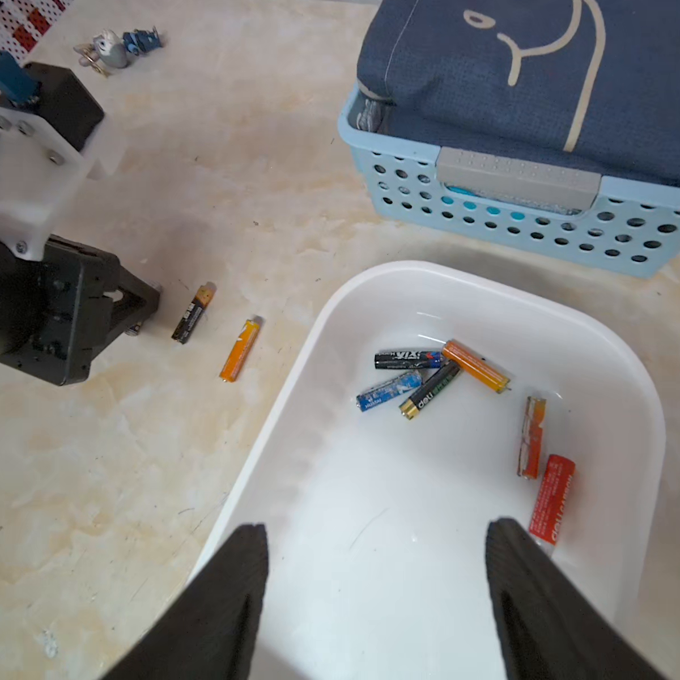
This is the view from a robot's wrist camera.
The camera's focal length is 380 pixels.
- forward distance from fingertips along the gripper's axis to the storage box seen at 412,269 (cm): 13.8
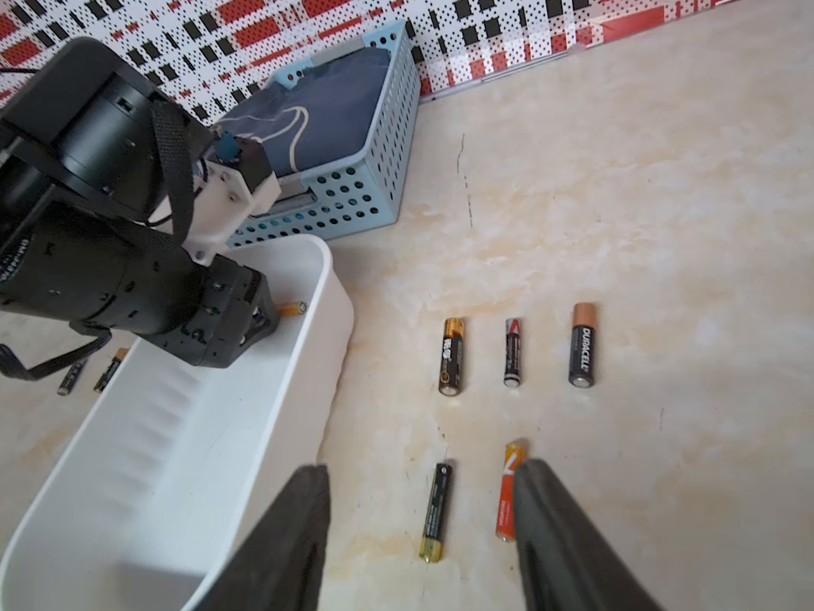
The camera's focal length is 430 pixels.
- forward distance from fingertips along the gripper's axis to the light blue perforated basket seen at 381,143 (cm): 34.3
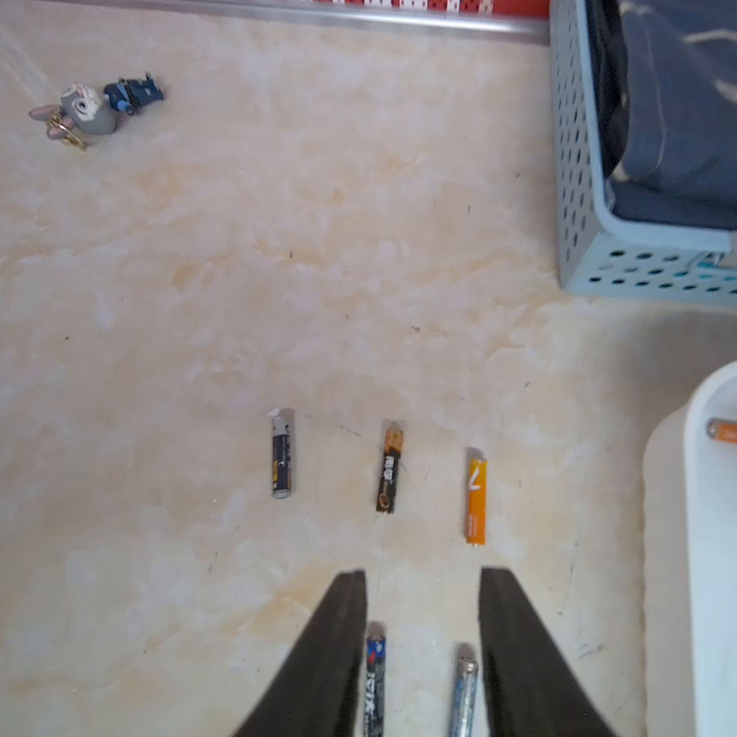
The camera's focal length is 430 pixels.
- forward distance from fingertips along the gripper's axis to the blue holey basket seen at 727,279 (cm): 18.1
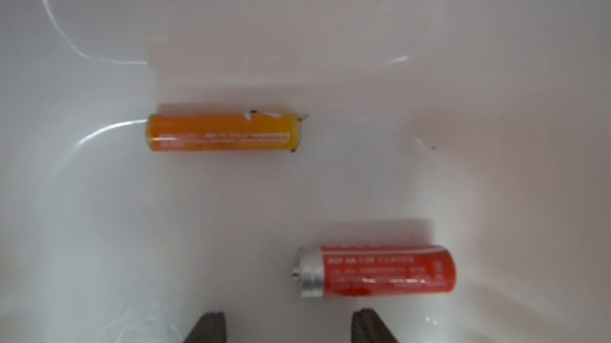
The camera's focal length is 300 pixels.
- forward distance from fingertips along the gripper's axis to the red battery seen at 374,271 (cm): 0.7
